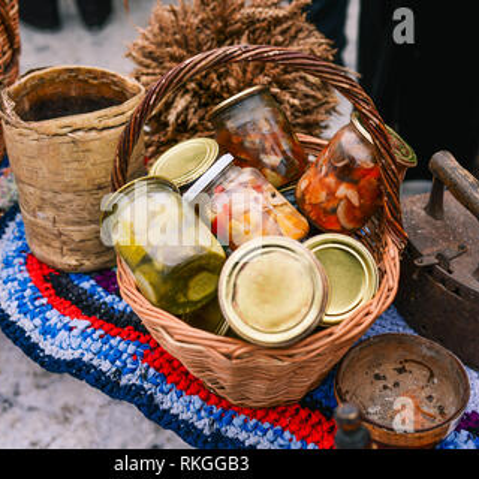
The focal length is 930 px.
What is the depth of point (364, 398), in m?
0.86
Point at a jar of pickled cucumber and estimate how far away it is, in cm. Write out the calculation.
Pixel: (163, 244)
Opposite edges: (123, 187), (204, 304)
Size in pixels = √((204 − 123)² + (304 − 187)²) = 142 px
Real size ≈ 12.3 cm
Distance = focal length × real size / size in pixels = 930 × 12.3 / 142 = 80.6 cm
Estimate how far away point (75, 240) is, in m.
1.01
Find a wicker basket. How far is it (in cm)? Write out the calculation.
Pixel: (319, 348)
Opposite edges: (262, 404), (286, 48)
Size in pixels = √((286 − 262)² + (404 − 48)²) = 357 px
Real size ≈ 30.8 cm
Distance = focal length × real size / size in pixels = 930 × 30.8 / 357 = 80.2 cm
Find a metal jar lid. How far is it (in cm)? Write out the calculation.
Pixel: (273, 291)
Opposite edges: (256, 238), (288, 343)
Size in pixels = √((288 − 256)² + (343 − 238)²) = 110 px
Real size ≈ 9.2 cm
Distance = focal length × real size / size in pixels = 930 × 9.2 / 110 = 77.8 cm
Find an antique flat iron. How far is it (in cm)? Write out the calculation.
Pixel: (454, 264)
Opposite edges: (446, 151), (466, 364)
Size in pixels = √((466 − 446)² + (364 − 151)²) = 214 px
Real size ≈ 20.4 cm
Distance = focal length × real size / size in pixels = 930 × 20.4 / 214 = 88.7 cm
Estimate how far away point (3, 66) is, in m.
1.07
